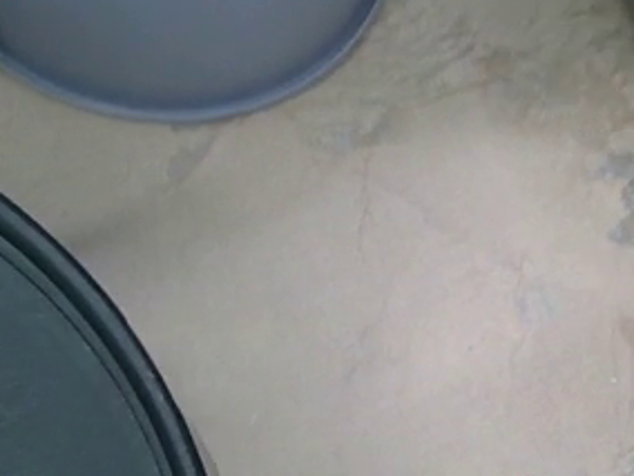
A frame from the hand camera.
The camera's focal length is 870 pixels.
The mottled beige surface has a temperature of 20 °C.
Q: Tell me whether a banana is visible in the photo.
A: No, there's no banana in view.
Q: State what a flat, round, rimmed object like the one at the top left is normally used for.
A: A flat, round object with a rim like that is normally used as a plate or tray for holding food or other items.
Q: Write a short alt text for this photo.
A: Two dark rounded objects on a mottled beige surface
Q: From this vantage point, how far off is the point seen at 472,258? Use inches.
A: 18.1
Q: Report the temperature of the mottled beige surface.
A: The mottled beige surface is at 20 °C.
